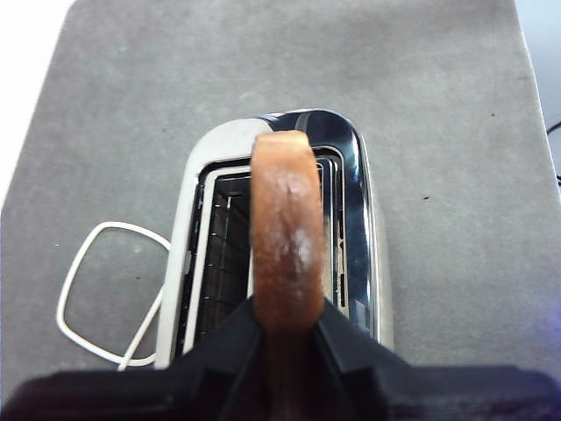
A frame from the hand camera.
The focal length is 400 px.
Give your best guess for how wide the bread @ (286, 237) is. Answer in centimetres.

Roughly 1.7 centimetres.

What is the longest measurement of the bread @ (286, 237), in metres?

Best guess, 0.054 metres.

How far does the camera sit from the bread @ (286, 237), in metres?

It's roughly 0.091 metres from the lens.

